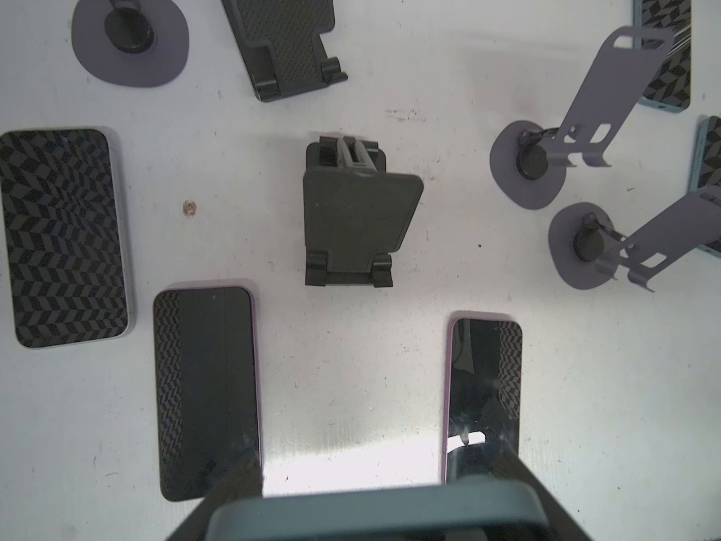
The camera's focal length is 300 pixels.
Of the black folding phone stand at (x=358, y=216) and the spot at pixel (x=668, y=141), the camera is farther from the spot at pixel (x=668, y=141).
From the spot at pixel (x=302, y=324) to the black folding phone stand at (x=358, y=216) it is 4.2 inches.
Between the spot at pixel (x=507, y=71) and the spot at pixel (x=33, y=343), the object deeper in the scene is the spot at pixel (x=507, y=71).
A straight line from the spot at pixel (x=668, y=141) to the spot at pixel (x=507, y=71) would be 8.4 inches long.
The estimated depth of the spot at pixel (x=133, y=112) from the camera is 10.2 inches.
The spot at pixel (x=76, y=114) appears at a camera distance of 9.9 inches.
From the lens, the spot at pixel (x=277, y=65) is about 10.2 inches away.
